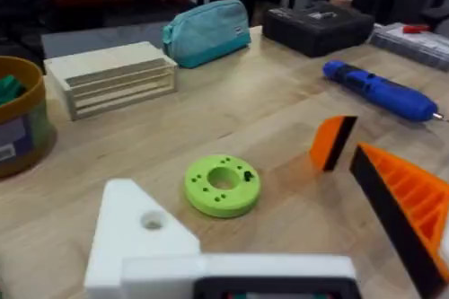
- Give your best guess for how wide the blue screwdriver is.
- roughly 4.6 cm
